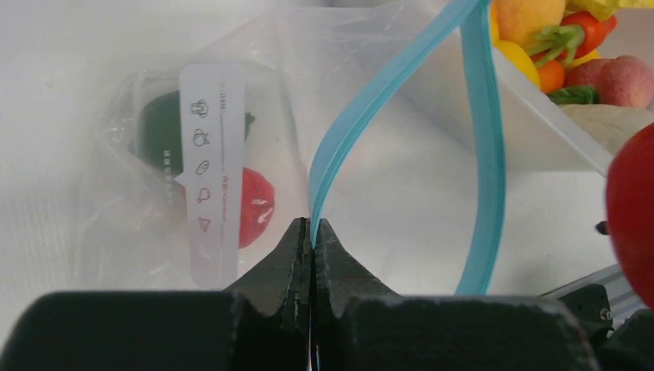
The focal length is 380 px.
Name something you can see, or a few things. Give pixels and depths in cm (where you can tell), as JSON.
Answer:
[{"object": "zipper", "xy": [379, 100]}, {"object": "white label", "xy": [210, 186], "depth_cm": 26.2}, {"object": "bag", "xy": [146, 220], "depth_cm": 29.9}]

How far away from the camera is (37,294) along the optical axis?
278 millimetres

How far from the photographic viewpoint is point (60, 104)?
0.292m

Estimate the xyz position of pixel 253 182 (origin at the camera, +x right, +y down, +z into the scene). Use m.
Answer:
(-0.061, -0.003, 0.310)

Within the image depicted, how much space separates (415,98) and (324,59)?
0.097 m

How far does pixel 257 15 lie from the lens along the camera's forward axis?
0.346 m

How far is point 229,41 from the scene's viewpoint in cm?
33.5

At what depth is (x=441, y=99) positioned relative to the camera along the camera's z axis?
347 millimetres

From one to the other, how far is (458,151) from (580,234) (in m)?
0.202

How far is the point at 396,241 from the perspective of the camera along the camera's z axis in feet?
1.235

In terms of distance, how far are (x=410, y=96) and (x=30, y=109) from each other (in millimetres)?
330

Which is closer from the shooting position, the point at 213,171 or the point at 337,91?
the point at 213,171

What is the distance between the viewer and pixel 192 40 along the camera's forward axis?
1.072 feet

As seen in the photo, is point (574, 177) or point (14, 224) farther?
point (574, 177)

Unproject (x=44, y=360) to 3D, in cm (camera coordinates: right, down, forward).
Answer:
(-2.3, 1.4, 2.9)

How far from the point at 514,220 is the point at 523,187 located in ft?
0.134

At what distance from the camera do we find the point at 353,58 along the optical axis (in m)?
0.360

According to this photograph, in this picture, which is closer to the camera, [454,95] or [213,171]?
[213,171]
